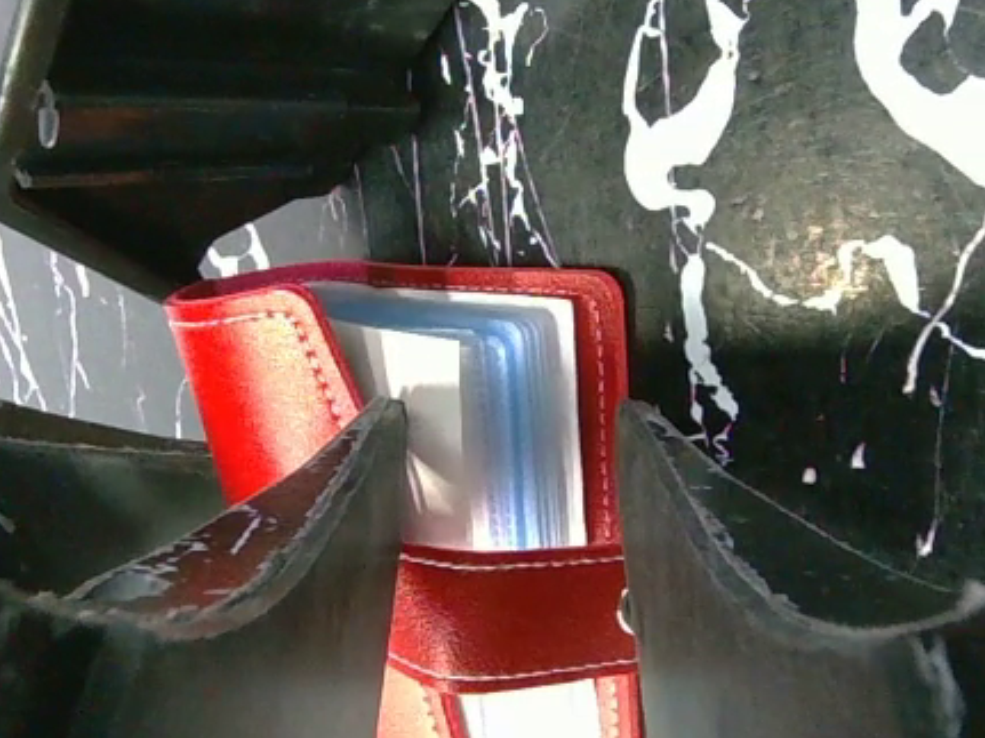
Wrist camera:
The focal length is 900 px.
**does the card holder located at (485, 622) fall within 72 mm of gripper tips
Write 1 for yes and 0 for no.**
1

